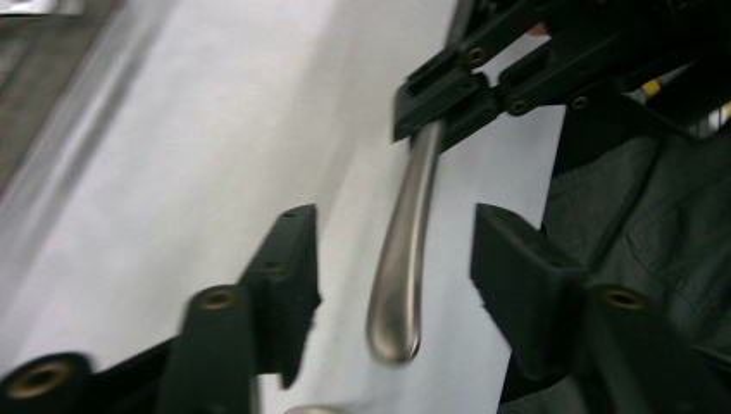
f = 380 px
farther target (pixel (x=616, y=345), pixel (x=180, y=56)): pixel (x=180, y=56)
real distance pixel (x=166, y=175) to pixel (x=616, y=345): 7.4 inches
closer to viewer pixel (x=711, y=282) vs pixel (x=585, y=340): pixel (x=585, y=340)
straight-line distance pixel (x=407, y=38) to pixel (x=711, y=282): 10.6 inches
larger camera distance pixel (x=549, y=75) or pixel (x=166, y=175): pixel (x=166, y=175)
